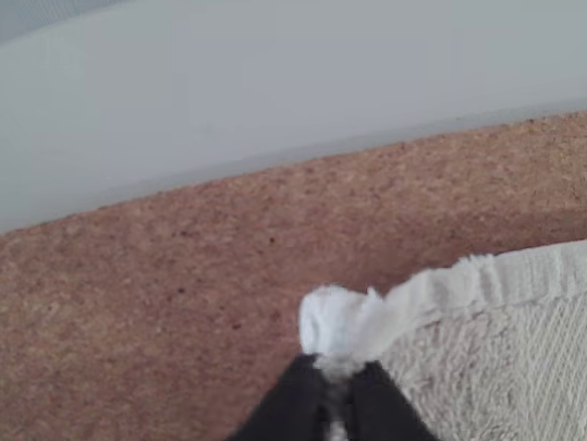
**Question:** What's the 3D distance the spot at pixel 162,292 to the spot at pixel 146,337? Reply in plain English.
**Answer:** approx 9mm

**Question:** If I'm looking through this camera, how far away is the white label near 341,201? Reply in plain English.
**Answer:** No white label in view, so I can't say.

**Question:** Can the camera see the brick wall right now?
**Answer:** No.

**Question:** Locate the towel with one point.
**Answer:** 509,283

